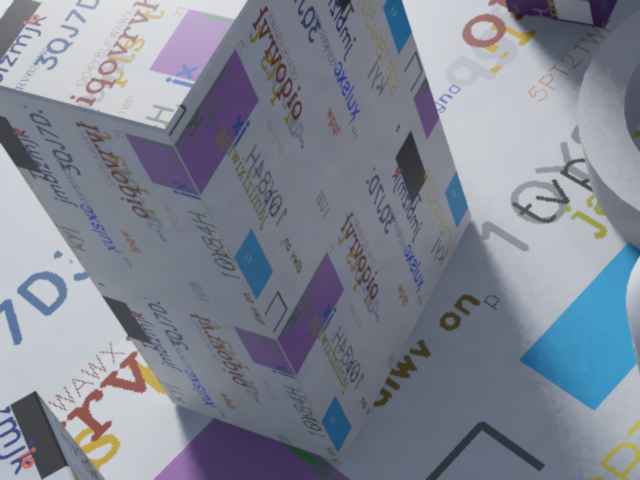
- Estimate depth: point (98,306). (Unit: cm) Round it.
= 58
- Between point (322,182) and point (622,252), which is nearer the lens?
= point (322,182)
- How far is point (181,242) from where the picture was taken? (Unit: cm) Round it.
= 44
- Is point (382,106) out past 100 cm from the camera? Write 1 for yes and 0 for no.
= 0
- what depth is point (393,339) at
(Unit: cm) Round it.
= 53
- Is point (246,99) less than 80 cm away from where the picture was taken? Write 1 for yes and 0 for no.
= 1
